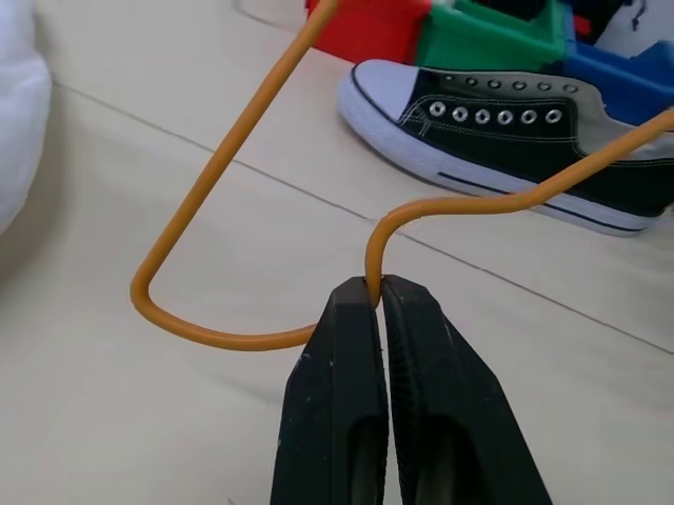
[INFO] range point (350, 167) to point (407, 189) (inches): 1.8
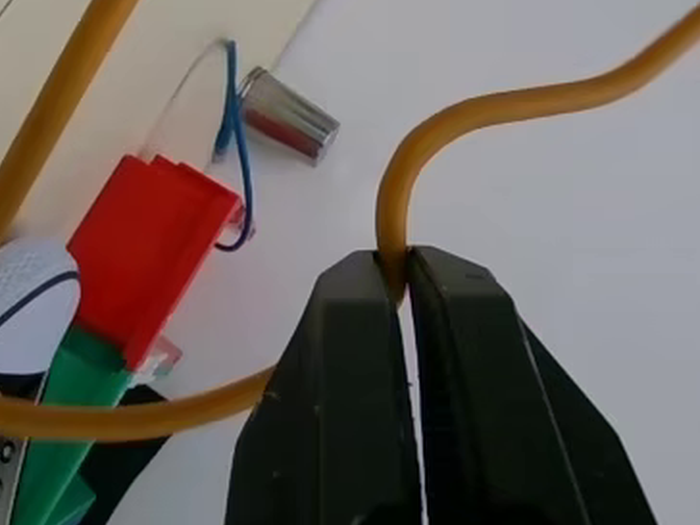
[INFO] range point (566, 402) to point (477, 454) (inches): 0.4
